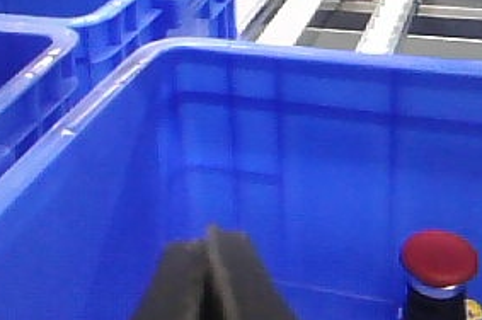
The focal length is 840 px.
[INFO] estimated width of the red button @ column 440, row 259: 4 cm.
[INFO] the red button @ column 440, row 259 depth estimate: 43 cm.
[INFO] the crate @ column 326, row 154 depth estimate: 48 cm.
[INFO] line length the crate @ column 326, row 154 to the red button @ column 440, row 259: 9 cm.
